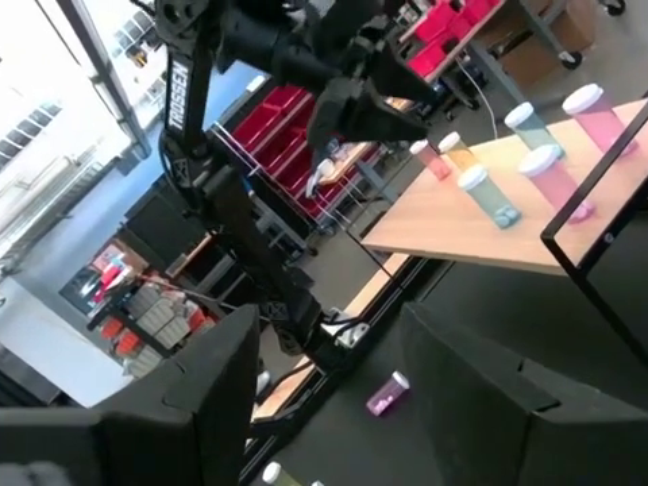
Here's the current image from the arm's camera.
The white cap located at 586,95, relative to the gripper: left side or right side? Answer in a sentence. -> With the gripper as reference, the white cap located at 586,95 sits to the right.
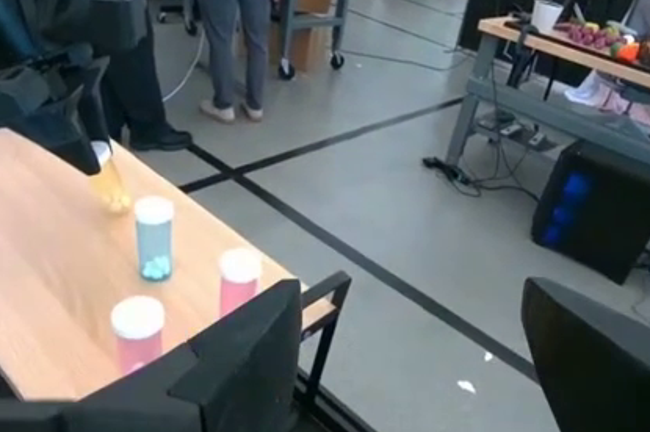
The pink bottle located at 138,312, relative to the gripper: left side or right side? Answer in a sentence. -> With the gripper as reference, the pink bottle located at 138,312 sits to the left.
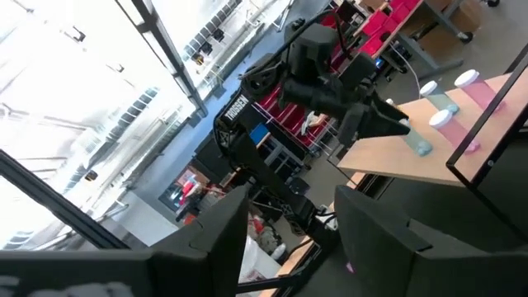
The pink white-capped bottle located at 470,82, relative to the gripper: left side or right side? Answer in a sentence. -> With the gripper as reference, the pink white-capped bottle located at 470,82 sits to the right.
